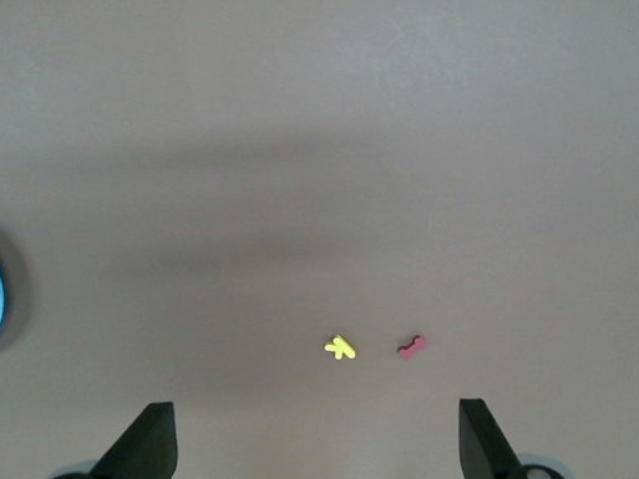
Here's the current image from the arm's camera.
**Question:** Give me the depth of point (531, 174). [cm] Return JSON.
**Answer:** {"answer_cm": 50.5}

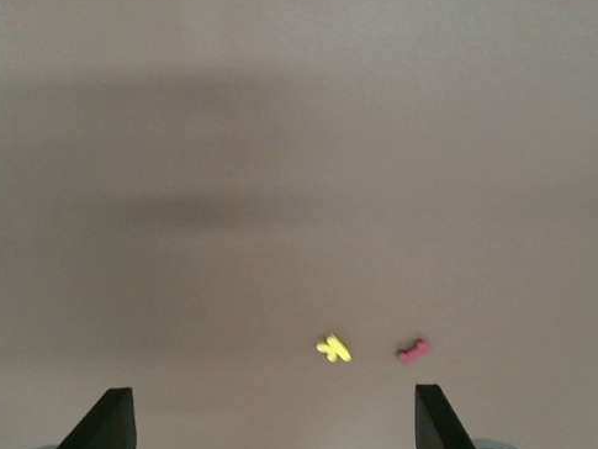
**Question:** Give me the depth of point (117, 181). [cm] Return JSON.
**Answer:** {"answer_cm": 44.4}

